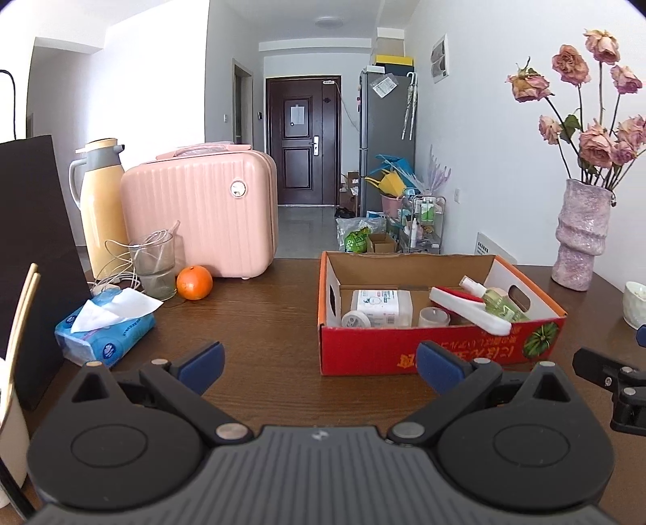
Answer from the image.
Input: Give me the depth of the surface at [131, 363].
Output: Maybe 32.9 centimeters.
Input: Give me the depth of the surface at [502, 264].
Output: Maybe 47.4 centimeters.
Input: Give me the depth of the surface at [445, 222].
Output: Maybe 202.2 centimeters.
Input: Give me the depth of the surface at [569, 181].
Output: Maybe 47.1 centimeters.
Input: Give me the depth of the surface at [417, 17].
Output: Maybe 210.2 centimeters.
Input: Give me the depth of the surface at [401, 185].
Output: Maybe 253.7 centimeters.
